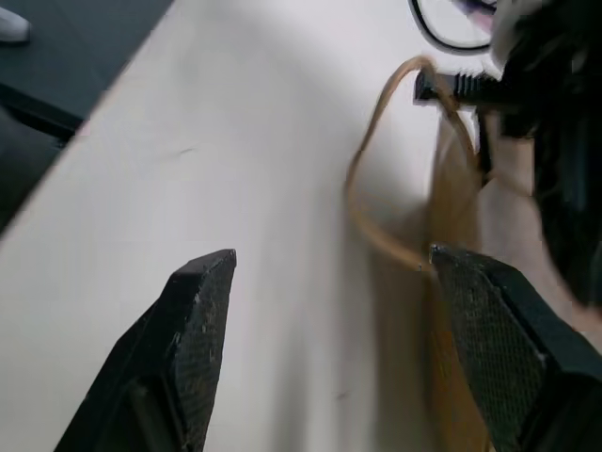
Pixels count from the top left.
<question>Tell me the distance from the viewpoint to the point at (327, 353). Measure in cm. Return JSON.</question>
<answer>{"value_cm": 19}</answer>
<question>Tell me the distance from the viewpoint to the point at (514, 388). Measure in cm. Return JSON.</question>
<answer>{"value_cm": 7}</answer>
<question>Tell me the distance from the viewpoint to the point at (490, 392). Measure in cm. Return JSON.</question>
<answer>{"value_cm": 7}</answer>
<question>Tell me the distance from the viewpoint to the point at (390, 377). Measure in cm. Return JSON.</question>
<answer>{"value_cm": 21}</answer>
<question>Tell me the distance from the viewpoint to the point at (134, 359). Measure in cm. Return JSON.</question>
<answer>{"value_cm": 6}</answer>
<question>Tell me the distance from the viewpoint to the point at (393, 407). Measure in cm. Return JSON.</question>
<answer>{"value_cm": 20}</answer>
